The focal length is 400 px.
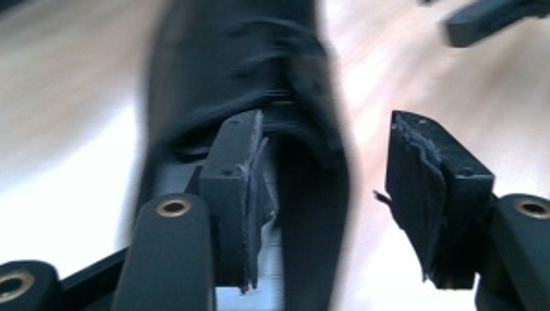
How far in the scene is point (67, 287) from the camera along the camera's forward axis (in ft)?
0.217

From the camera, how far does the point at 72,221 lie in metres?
0.208

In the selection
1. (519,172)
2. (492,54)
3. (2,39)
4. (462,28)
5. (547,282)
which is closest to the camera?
(547,282)

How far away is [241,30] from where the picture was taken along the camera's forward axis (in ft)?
0.547

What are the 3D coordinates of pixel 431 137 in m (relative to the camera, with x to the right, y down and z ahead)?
(0.035, -0.004, 0.088)

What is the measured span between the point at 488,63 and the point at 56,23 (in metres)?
0.315

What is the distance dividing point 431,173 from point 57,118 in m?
0.208

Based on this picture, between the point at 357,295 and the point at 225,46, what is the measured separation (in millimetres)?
159

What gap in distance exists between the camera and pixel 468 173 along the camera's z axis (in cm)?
7.4

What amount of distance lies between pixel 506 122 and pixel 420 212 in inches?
10.37

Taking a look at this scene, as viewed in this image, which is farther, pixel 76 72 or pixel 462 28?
pixel 76 72

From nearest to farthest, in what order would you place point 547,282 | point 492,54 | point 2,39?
point 547,282
point 2,39
point 492,54

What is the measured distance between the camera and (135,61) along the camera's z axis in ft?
0.796

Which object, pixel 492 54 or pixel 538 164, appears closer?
pixel 538 164

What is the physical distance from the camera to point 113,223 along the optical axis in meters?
0.212

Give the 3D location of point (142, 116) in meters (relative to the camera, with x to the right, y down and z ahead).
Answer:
(-0.077, -0.023, 0.233)

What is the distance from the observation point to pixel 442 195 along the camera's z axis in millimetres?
77

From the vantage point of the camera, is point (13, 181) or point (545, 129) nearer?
point (13, 181)

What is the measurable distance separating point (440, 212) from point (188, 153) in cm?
8.2

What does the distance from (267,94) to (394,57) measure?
0.192 meters

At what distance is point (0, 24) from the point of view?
0.752 ft

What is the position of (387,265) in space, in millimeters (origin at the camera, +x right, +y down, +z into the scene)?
(68, 67, 242)

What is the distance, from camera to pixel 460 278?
8.2 cm
